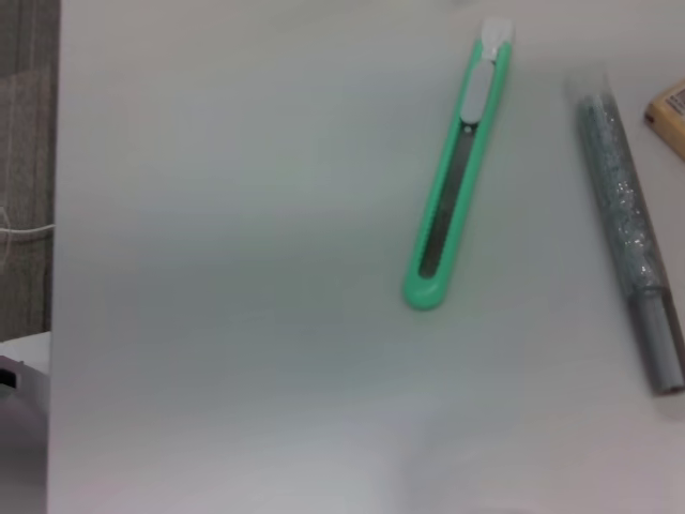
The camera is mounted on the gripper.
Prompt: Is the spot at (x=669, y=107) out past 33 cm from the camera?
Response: no

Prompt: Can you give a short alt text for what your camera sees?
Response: A craft knife and a grey pen-like tube lie on a white table, with part of a tan object at the right edge.

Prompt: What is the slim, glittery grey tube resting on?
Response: A white tabletop.

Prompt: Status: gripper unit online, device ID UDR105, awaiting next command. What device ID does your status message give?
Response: UDR105

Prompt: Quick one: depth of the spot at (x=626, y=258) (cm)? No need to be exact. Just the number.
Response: 22

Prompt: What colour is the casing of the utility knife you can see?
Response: The casing of the knife is green.

